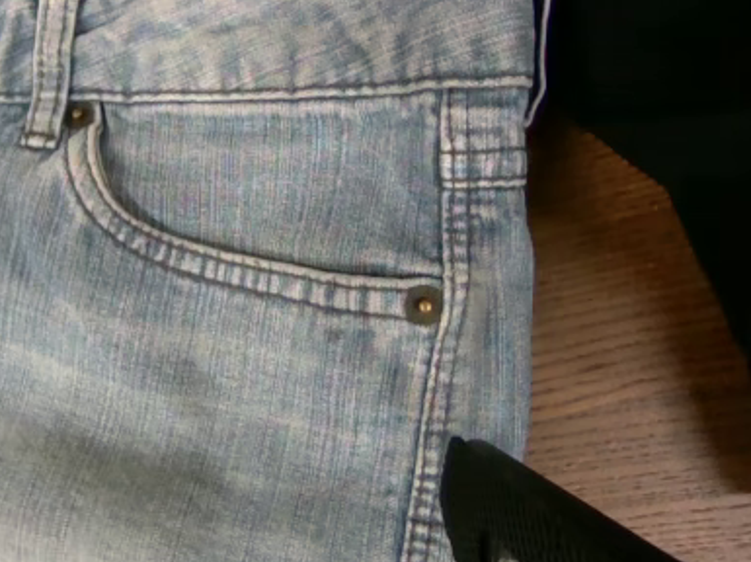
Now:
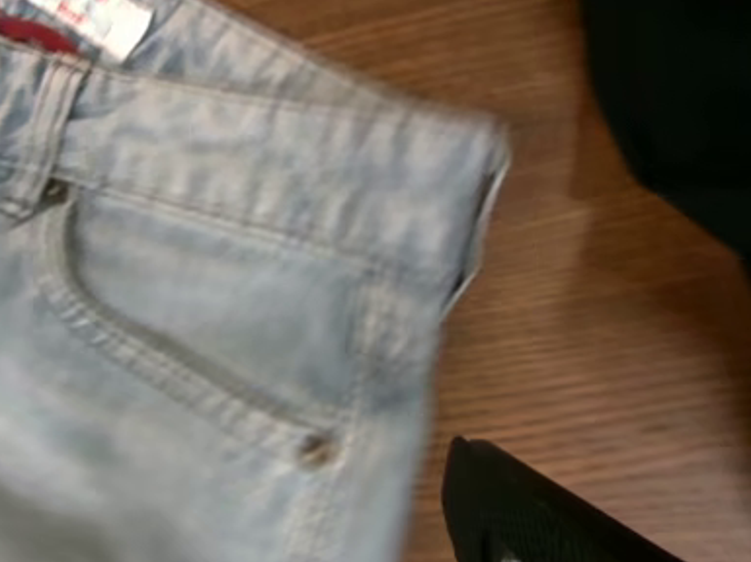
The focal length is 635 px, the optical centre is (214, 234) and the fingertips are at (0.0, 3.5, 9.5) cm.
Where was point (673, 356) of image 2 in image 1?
[605, 296]
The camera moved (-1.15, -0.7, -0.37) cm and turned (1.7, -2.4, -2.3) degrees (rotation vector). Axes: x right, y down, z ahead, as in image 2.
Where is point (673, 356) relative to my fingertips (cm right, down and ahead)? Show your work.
Same point in image 1: (605, 296)
Lens distortion: small, but the shift is too small to rely on once the turn is undone
Depth by eye: about 17.5 cm
Right of the camera: about 12.8 cm
Down from the camera: about 3.4 cm
Offset = (right, down, depth) - fingertips = (12.8, 3.4, 17.5) - (0.0, 3.5, 9.5) = (12.8, -0.1, 8.0) cm
Would closing now pinch that exact spot? no
